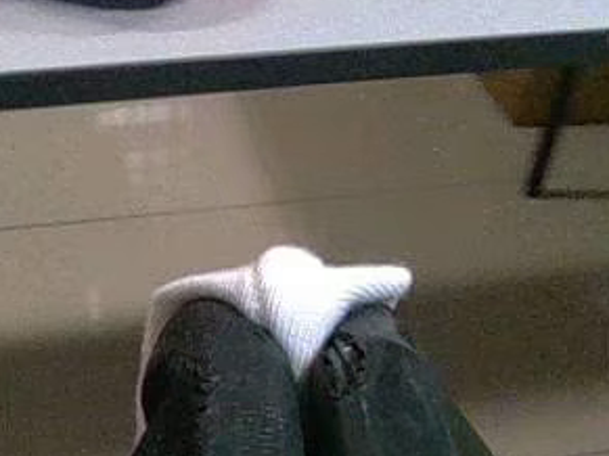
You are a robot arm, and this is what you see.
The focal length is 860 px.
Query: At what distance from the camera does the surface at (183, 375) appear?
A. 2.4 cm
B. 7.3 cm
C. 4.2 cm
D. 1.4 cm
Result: B. 7.3 cm
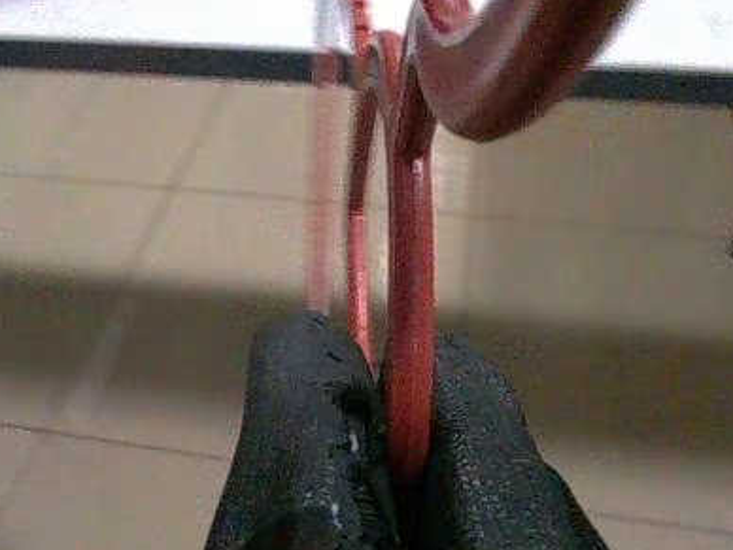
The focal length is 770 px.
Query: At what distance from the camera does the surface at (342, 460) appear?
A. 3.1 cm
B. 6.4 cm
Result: B. 6.4 cm
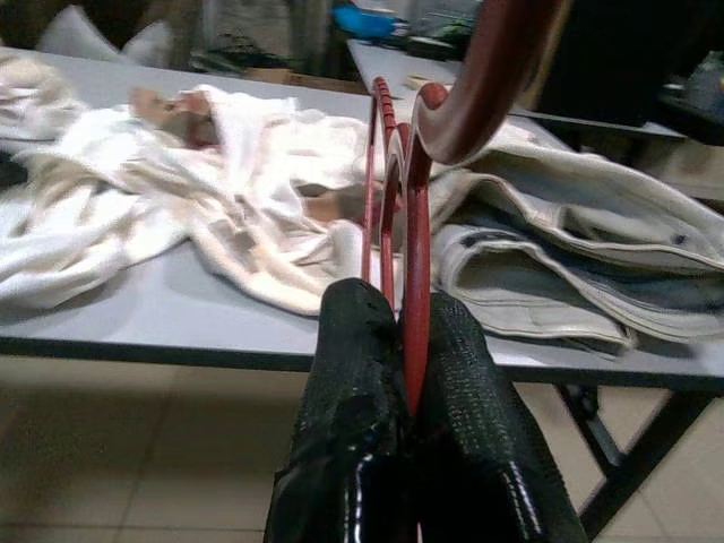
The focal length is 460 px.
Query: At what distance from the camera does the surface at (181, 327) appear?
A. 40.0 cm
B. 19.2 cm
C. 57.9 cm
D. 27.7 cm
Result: D. 27.7 cm
